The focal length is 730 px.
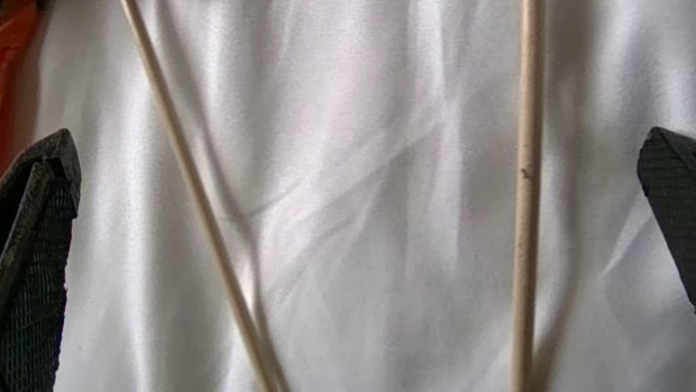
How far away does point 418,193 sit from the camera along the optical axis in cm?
15.2

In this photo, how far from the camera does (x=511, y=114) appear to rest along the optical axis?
0.139 m

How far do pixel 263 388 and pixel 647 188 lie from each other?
0.102 meters

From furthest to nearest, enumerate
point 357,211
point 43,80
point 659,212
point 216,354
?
point 43,80, point 216,354, point 357,211, point 659,212

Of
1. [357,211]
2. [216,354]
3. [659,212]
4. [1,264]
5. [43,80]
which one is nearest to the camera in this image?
[1,264]

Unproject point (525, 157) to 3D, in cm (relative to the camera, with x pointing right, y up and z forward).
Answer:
(3.3, 0.7, 13.8)

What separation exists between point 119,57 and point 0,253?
0.131 metres

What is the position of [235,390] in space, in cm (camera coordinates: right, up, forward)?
(-3.0, -5.0, 18.7)

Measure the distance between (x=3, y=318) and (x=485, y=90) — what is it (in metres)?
0.097

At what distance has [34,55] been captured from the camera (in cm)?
23.0

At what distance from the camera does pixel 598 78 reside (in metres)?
0.130

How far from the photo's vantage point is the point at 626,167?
0.420 ft

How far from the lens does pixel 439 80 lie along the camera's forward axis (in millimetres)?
147

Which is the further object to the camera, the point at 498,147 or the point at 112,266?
the point at 112,266

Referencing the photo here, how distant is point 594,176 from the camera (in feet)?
0.430

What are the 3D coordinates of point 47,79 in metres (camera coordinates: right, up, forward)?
(-0.097, 0.037, 0.227)

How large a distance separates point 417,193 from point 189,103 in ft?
0.237

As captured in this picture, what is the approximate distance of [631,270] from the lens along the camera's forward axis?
0.423 feet

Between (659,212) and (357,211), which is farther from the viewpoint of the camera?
(357,211)

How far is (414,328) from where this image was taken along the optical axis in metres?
0.154

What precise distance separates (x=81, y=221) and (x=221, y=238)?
6.4 cm

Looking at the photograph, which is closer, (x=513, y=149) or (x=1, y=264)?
(x=1, y=264)
